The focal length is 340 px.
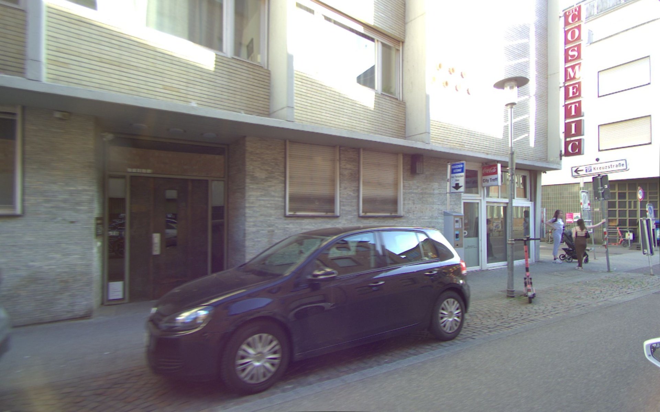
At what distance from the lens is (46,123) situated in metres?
5.08

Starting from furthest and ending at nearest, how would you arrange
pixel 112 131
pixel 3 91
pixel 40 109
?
pixel 112 131
pixel 40 109
pixel 3 91

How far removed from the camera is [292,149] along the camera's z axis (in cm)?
722

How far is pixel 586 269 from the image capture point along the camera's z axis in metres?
10.1

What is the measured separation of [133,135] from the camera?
20.8 feet

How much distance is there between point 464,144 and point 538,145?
13.6 feet

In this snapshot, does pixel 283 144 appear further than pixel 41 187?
Yes

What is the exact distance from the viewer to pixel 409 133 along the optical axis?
331 inches

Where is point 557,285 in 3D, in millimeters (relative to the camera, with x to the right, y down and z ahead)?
(5150, 1705, 7763)

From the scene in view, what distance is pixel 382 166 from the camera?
8366 mm

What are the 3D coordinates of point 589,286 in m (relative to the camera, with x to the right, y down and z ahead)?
(5.68, 1.65, 7.49)

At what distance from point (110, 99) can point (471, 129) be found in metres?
8.57

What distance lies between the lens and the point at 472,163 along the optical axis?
9.90 m

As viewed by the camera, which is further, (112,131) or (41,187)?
(112,131)

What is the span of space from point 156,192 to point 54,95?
225 centimetres

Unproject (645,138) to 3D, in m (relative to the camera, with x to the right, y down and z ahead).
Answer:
(16.95, -3.67, 18.35)

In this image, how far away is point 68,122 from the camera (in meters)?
5.18

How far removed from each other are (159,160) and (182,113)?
710 centimetres

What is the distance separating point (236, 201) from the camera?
6814mm

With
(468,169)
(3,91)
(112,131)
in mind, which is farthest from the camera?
(468,169)

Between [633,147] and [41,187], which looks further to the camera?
[633,147]

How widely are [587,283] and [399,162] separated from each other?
16.9 feet

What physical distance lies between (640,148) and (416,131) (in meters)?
18.0
